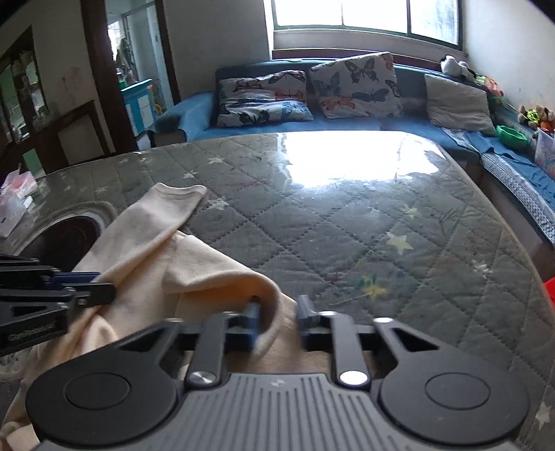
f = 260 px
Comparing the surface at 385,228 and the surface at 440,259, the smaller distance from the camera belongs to the surface at 440,259.
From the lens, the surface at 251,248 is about 8.9 in away.
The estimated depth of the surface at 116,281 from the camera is 7.4 in.
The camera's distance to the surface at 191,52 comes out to 59.2 in.
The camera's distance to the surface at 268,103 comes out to 57.6 in.
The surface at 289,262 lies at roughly 8.2 in from the camera.
